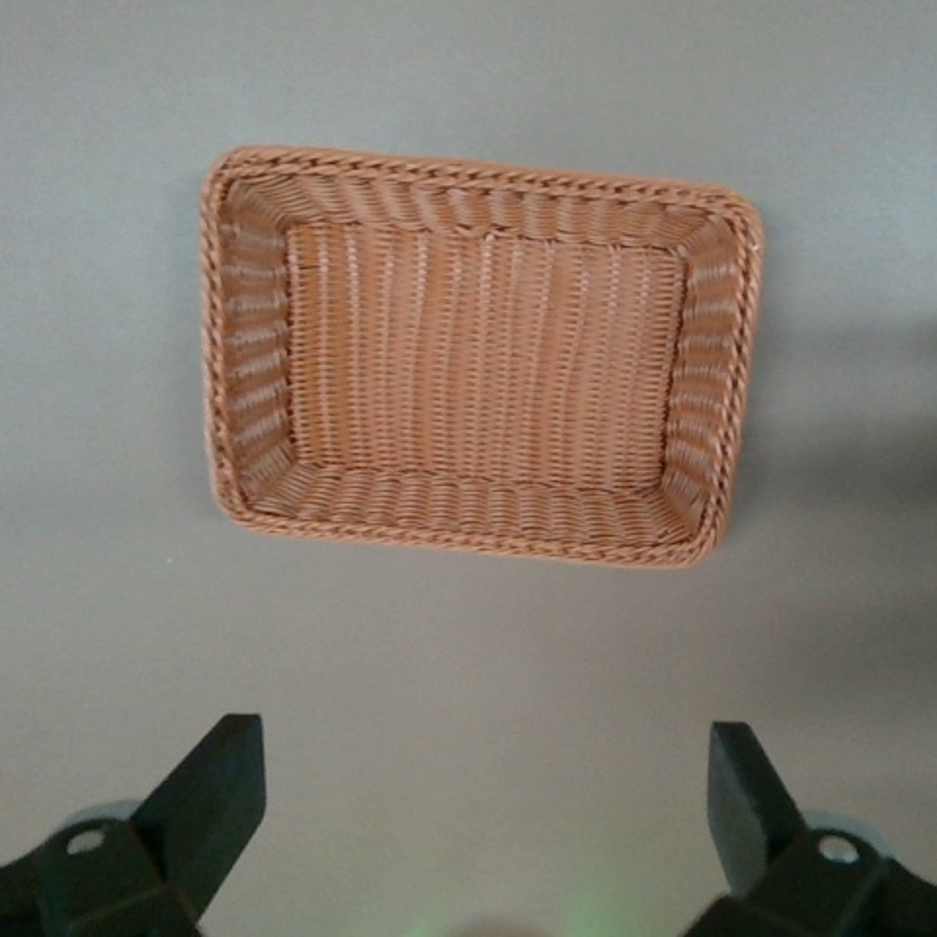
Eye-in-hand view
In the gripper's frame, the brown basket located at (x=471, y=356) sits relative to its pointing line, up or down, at 114 millimetres up.
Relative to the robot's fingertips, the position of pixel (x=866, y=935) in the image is lower.
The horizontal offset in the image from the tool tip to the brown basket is 35 millimetres left.
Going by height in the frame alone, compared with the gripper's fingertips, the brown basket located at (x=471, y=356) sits higher.
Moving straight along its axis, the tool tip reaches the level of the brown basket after 382 millimetres.
